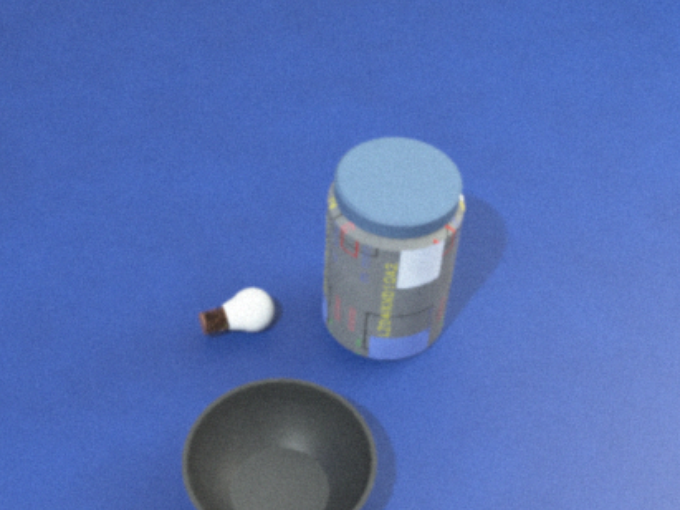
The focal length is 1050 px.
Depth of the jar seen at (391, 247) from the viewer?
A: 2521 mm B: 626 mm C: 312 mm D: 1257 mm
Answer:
B: 626 mm
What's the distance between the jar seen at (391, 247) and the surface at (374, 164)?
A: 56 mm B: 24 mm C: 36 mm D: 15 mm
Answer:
A: 56 mm
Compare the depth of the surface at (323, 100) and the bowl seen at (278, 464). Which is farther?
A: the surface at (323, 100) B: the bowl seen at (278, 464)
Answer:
A: the surface at (323, 100)
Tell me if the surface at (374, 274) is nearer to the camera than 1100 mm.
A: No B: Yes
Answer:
B: Yes
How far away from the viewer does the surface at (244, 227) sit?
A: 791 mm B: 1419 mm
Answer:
A: 791 mm
